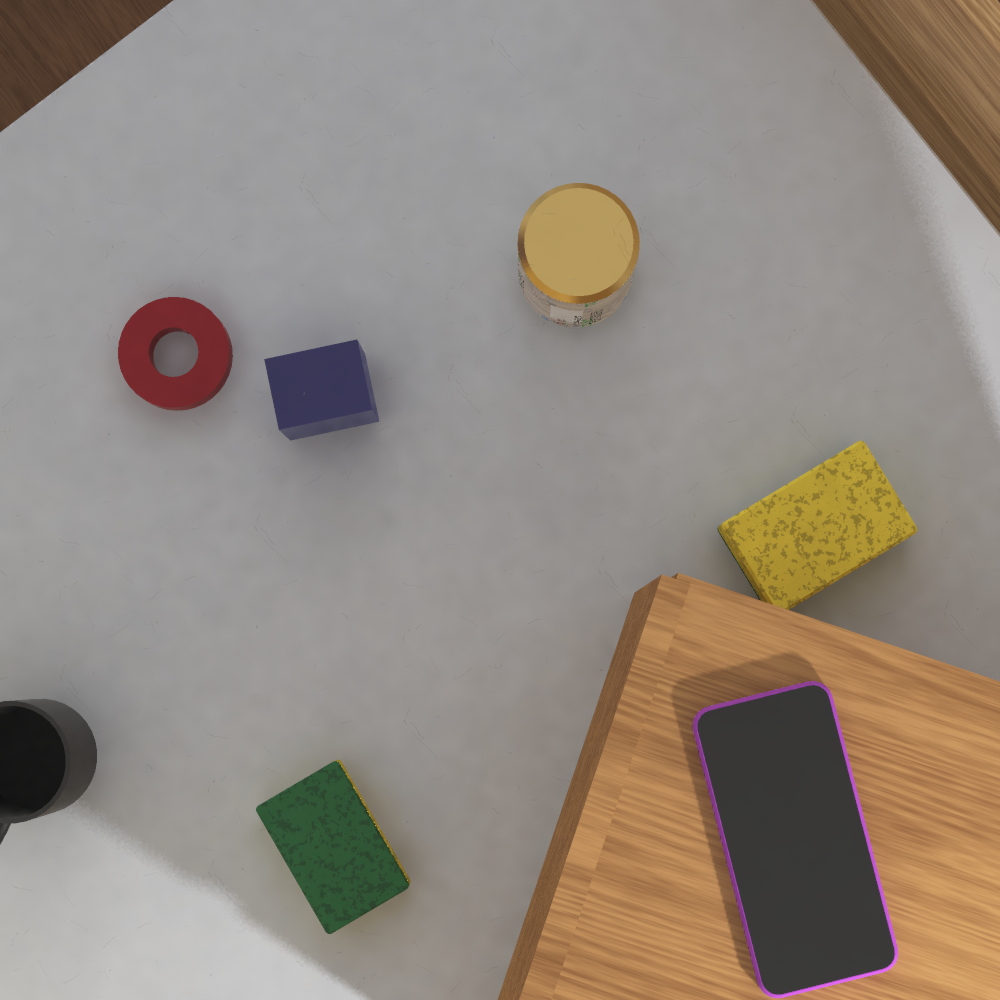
Prompt: What's the range from the camera to the sponge at x=333, y=846?
Response: 1.49 m

Prompt: Work out whether the point at x=745, y=769 or the block at x=321, y=390 is the more distant one.
Response: the block at x=321, y=390

Prompt: Depth reading at the point at x=324, y=419?
Response: 1.46 m

Prompt: What's the depth of the point at x=373, y=235 in this frame?
Response: 1.54 m

Prompt: Please report the distance between the lens and the point at x=312, y=377.
Response: 1.47 m

